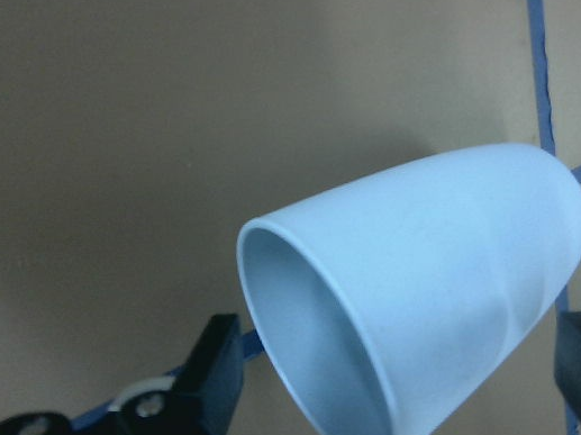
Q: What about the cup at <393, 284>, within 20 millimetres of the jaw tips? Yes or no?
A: No
